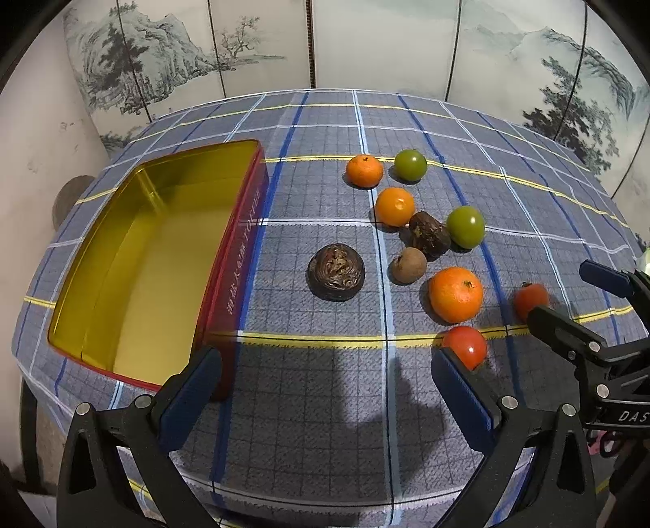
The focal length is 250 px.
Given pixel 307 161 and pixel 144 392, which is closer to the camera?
pixel 144 392

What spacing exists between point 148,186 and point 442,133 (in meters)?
0.447

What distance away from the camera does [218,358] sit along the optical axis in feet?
0.321

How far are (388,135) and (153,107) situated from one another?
4.415 ft

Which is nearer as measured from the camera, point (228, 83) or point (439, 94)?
point (439, 94)

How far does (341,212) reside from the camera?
22.7 cm

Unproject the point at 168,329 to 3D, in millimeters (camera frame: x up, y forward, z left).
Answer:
(-43, 165, 123)

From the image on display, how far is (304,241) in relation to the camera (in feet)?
0.684

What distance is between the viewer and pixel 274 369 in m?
0.152

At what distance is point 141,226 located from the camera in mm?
229

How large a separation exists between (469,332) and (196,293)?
0.201 meters

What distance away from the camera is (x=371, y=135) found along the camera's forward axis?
1.042 ft

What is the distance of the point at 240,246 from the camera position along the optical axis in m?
0.174

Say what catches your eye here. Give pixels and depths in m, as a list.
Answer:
- tin [227,260]: 0.149 m

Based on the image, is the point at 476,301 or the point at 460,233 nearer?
the point at 476,301

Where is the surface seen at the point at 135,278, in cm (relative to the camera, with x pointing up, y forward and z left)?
(-0.4, 19.1, 18.4)

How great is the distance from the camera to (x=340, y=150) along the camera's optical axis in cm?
29.1

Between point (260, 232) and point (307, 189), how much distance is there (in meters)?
0.072
